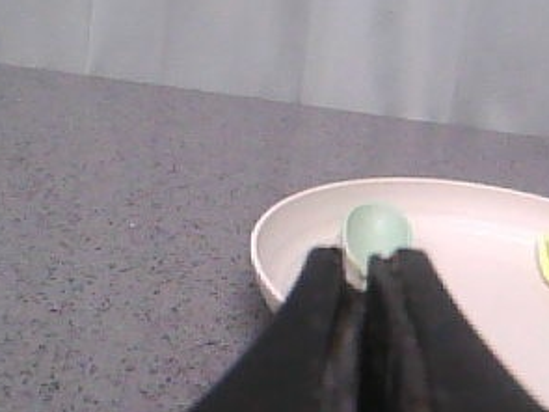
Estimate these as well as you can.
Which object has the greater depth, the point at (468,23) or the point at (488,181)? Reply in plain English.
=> For the point at (468,23) versus the point at (488,181), the deeper object is the point at (468,23).
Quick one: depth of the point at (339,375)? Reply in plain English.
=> Along the camera's viewing axis, the point at (339,375) is 9.2 centimeters out.
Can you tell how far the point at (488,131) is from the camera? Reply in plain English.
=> From the viewpoint of this photo, the point at (488,131) is 78.5 centimeters away.
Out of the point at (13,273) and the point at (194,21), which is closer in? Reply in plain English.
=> Of the point at (13,273) and the point at (194,21), nearest the camera position is the point at (13,273).
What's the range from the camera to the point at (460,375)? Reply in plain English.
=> In camera coordinates, the point at (460,375) has a depth of 8.7 centimeters.
